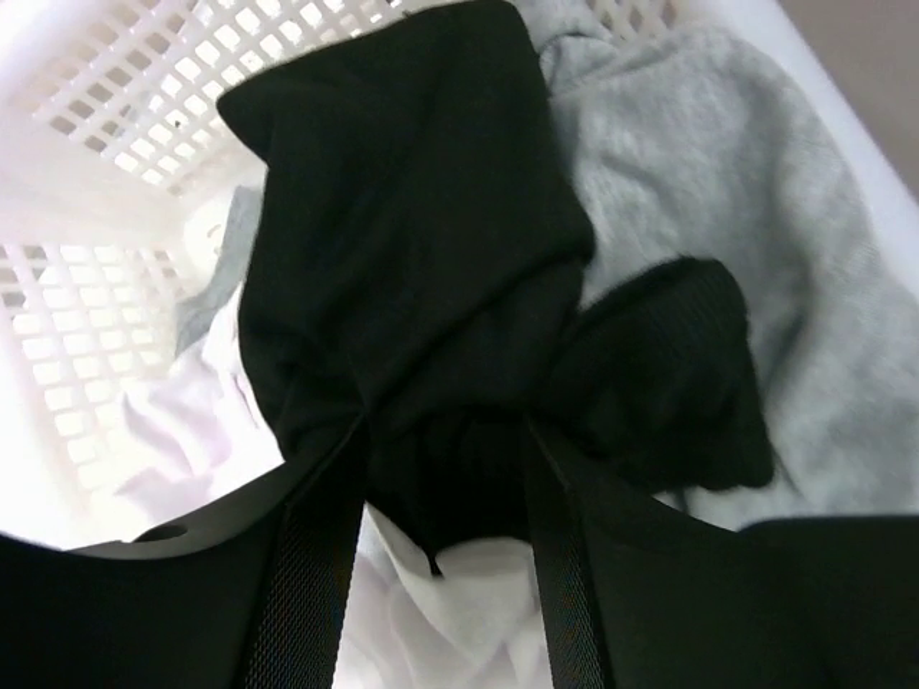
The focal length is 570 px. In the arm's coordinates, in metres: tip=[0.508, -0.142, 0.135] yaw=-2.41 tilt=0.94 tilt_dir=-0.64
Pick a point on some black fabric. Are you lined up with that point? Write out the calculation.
Black fabric: pixel (422, 251)
Going straight down, the gripper lands at: (443, 422)
Gap right in the image ≈ -0.001 m
Gap up in the image ≈ 0.042 m
Image right, in the arm's axes = (cos(yaw), sin(yaw)) = (cos(-2.41), sin(-2.41)) = (-0.744, -0.668)
Image up, in the arm's axes = (-sin(yaw), cos(yaw)) = (0.668, -0.744)
Move = gap right × image right + gap up × image up = -0.001 × (-0.744, -0.668) + 0.042 × (0.668, -0.744) = (0.029, -0.031) m
Target = tip + move = (0.508, -0.142) + (0.029, -0.031) = (0.537, -0.173) m
Length of the move = √(0.029² + (-0.031)²) = 0.042 m
Lined up (within 0.02 m)? 0.042 ≥ 0.02, so no
